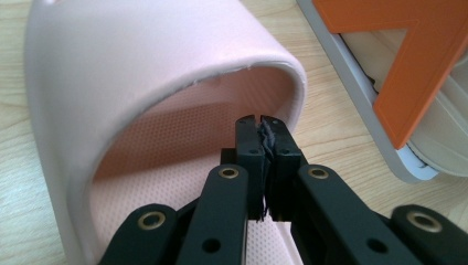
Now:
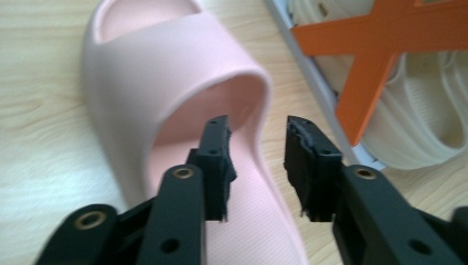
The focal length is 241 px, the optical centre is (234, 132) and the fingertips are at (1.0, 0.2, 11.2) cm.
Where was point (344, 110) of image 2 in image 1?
[386, 103]
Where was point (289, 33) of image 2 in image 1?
[310, 4]
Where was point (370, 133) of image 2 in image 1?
[422, 131]
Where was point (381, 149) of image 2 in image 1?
[433, 151]
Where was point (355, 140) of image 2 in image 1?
[402, 142]
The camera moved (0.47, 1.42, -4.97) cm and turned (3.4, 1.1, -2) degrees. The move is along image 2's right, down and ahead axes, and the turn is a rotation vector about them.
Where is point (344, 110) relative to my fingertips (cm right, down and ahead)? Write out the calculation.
Match in image 1: (386, 103)
Lens distortion: small
Without the rotation = (386, 103) rotated by (-3.4, -1.1, 2) degrees = (380, 123)
Shift in x = 380 - 344 = 36 px
Pixels from centre = 380 - 234 = 146 px
Depth = (focal length * move right - pixels from centre * move ahead) / shift = (241 * 0.47 - 146 * (-4.97)) / 36 = (113.27 - (-725.62)) / 36 = 838.89 / 36 = 23.3 cm
Right of the camera: about 10.8 cm
Down from the camera: about -2.1 cm
From the fingertips = (right, down, depth) - fingertips = (10.8, -2.1, 23.3) - (1.0, 0.2, 11.2) = (9.8, -2.3, 12.1) cm
Between the fingers? no
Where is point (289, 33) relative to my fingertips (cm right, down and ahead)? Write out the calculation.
Match in image 1: (310, 4)
Lens distortion: small
Without the rotation = (310, 4) rotated by (-3.4, -1.1, 2) degrees = (307, 25)
Shift in x = 307 - 289 = 18 px
Pixels from centre = 307 - 234 = 73 px
Depth = (focal length * move right - pixels from centre * move ahead) / shift = (241 * 0.47 - 73 * (-4.97)) / 18 = (113.27 - (-362.81)) / 18 = 476.08 / 18 = 26.4 cm
Right of the camera = (x - centre x) * depth / focal length = (289 - 234) * 26.4 / 241 = 6.0 cm
Down from the camera = (y - centre y) * depth / focal length = (33 - 132) * 26.4 / 241 = -10.8 cm
From the fingertips = (right, down, depth) - fingertips = (6.0, -10.8, 26.4) - (1.0, 0.2, 11.2) = (5.0, -11.0, 15.2) cm
Between the fingers? no
